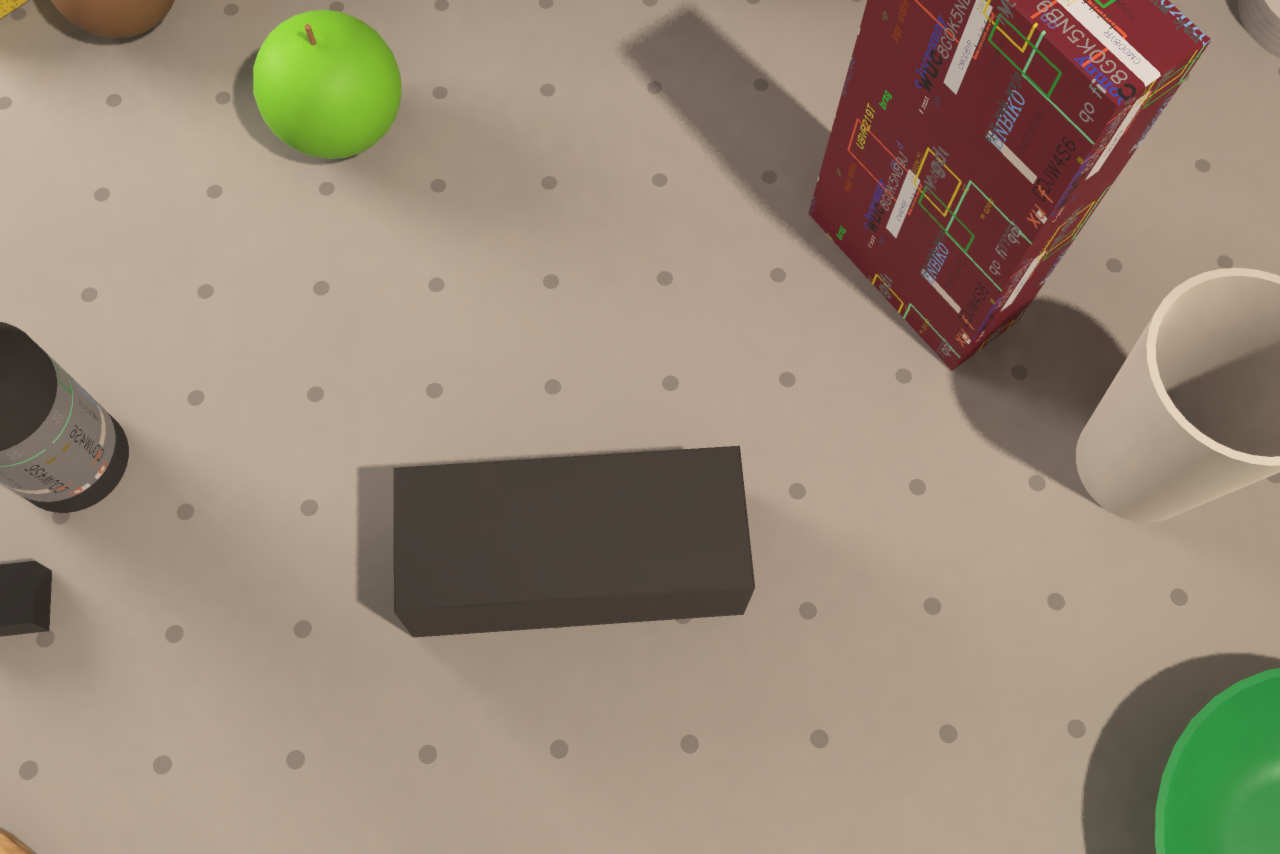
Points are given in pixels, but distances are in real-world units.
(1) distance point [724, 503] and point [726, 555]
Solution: 0.019 m
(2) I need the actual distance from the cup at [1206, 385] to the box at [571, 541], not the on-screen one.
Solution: 0.252 m
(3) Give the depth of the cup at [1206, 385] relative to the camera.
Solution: 0.486 m
